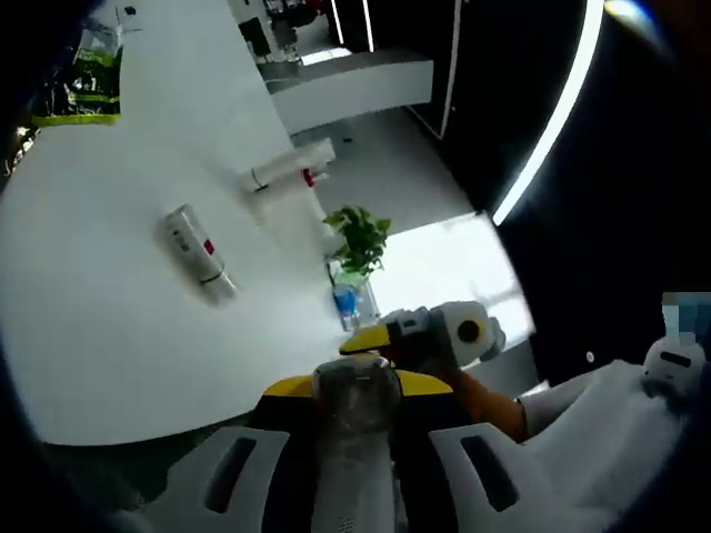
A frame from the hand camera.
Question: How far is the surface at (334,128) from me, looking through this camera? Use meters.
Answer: approximately 3.229 meters

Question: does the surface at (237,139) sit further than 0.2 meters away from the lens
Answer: yes

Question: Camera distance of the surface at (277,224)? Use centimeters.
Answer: approximately 54.9 centimeters

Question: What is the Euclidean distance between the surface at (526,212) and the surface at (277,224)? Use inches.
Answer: approximately 109.2 inches

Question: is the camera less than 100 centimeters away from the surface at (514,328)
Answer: no

